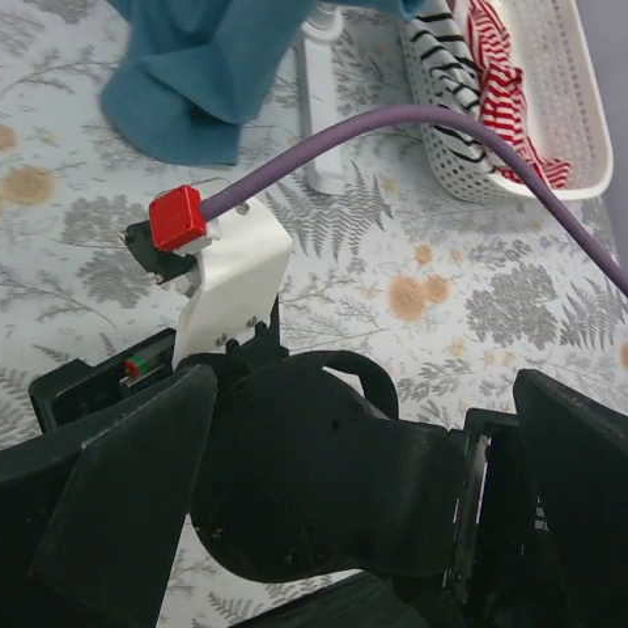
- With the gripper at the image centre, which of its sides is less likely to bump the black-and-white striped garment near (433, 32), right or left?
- left
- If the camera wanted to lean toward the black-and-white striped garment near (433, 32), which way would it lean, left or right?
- right
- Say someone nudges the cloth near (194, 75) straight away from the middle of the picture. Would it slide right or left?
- left
